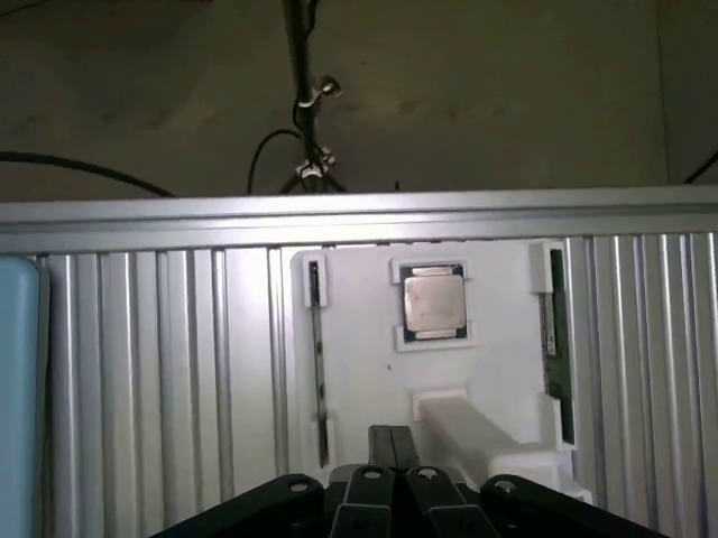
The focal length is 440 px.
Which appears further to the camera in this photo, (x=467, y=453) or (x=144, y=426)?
(x=144, y=426)

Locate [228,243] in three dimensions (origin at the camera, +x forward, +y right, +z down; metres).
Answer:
(0.317, -0.093, -0.022)

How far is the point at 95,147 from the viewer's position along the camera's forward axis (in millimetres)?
1159

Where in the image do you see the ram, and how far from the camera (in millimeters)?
(553, 364), 314 millimeters

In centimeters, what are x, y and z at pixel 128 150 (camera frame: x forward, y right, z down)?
(116.4, -61.0, -32.8)

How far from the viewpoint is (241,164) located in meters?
1.184

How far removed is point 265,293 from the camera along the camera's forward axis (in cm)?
31.8

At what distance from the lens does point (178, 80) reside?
3.904 ft

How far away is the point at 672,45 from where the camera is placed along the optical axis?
1.256 metres

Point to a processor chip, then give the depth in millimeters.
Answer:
[433, 303], 307 millimeters

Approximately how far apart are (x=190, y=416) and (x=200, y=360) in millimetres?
40

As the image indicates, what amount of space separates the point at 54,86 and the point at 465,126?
111.4cm

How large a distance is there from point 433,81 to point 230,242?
110.4 cm

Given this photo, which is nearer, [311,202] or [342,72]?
[311,202]

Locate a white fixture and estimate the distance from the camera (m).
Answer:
(359, 370), 0.314 m

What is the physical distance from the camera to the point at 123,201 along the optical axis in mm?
312

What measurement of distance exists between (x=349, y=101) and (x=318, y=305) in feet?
3.401

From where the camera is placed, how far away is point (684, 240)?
13.71 inches

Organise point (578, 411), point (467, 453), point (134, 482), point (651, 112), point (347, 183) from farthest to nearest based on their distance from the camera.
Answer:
point (651, 112), point (347, 183), point (578, 411), point (134, 482), point (467, 453)

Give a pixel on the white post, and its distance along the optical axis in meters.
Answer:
(477,432), 0.229 meters

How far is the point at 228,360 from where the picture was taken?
1.031 ft
